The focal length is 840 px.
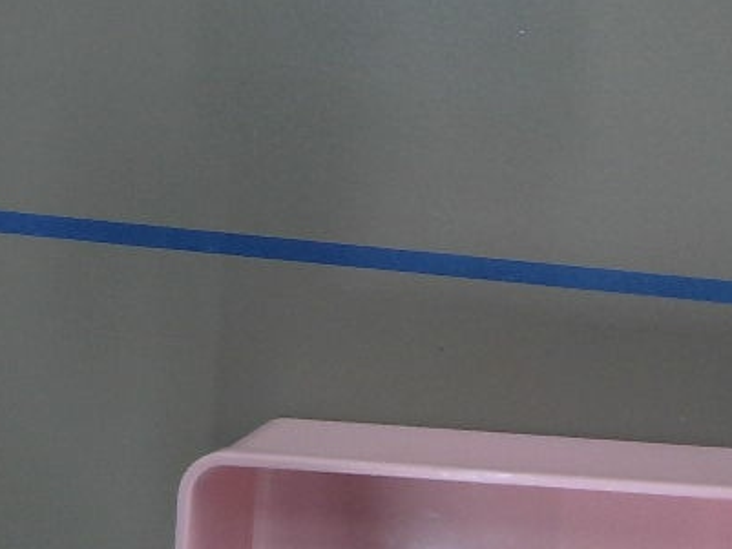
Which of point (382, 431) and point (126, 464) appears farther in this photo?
point (126, 464)

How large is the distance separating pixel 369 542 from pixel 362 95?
0.203 m

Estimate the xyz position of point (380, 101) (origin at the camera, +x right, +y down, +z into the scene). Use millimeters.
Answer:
(7, -80, 384)

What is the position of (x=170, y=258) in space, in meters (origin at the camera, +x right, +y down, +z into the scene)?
(-0.090, -0.008, 0.390)

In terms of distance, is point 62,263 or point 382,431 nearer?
point 382,431

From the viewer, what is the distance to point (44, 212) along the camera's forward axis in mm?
392

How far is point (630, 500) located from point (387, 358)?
12.5 cm

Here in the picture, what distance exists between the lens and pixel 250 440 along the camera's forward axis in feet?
1.092

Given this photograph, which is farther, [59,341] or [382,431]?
[59,341]

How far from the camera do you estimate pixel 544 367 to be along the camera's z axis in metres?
0.386

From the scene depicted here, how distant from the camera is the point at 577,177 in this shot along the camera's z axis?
382 millimetres

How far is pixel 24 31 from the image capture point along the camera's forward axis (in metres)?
0.388

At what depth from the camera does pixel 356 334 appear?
389 mm

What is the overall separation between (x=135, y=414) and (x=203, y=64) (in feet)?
0.539

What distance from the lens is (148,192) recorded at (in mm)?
389

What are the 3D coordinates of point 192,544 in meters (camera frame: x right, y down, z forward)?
(-0.058, 0.091, 0.293)

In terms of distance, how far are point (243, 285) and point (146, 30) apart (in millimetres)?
127

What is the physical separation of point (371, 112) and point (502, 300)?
10.5cm

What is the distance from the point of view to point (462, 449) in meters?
0.327

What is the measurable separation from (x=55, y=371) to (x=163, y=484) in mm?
72

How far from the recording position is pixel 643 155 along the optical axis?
38.0 cm
